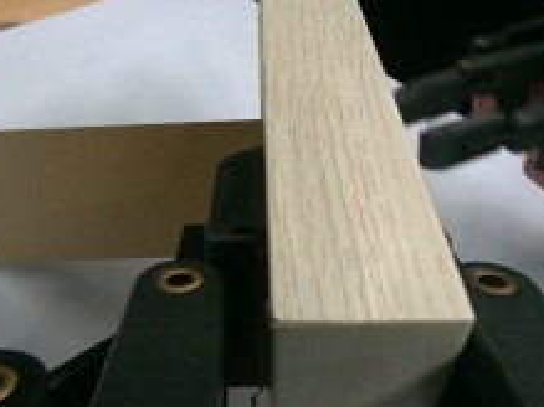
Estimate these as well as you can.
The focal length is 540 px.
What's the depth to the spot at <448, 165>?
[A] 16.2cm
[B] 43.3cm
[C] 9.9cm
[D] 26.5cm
[D]
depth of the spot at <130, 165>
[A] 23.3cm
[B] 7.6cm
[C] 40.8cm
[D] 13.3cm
[A]
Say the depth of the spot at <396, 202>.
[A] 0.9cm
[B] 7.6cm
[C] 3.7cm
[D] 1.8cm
[B]
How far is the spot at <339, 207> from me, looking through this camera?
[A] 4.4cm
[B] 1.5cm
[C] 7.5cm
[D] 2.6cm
[C]
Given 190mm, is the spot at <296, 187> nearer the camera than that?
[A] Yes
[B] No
[A]
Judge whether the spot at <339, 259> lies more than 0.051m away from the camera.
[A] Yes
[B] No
[A]
